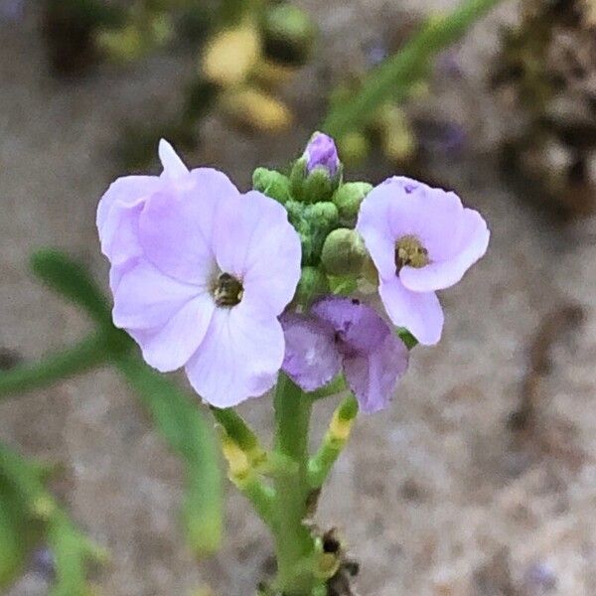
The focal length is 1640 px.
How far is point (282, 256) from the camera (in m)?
0.107
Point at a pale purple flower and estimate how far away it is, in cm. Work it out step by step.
Pixel: (201, 276)
Endpoints: (161, 143), (254, 395)
Size in the image = sqrt((254 - 161)^2 + (395 - 143)^2) = 269 px
Physical size: about 1.8 cm
Depth = focal length * physical size / size in the image = 1640 * 1.8 / 269 = 11.0 cm
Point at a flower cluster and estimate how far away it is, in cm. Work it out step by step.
Pixel: (282, 273)
Endpoints: (112, 270), (461, 276)
Size in the image = sqrt((461 - 112)^2 + (276 - 270)^2) = 349 px
Physical size: about 2.3 cm
Depth = focal length * physical size / size in the image = 1640 * 2.3 / 349 = 10.8 cm
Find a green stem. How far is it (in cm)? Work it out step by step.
Pixel: (292, 491)
Endpoints: (282, 373), (294, 594)
Size in the image = sqrt((294 - 282)^2 + (594 - 373)^2) = 221 px
Physical size: about 1.7 cm
Depth = focal length * physical size / size in the image = 1640 * 1.7 / 221 = 12.6 cm
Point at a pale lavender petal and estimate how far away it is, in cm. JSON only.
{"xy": [259, 250], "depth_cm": 10.7}
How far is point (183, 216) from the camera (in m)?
0.108
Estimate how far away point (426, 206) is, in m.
0.110
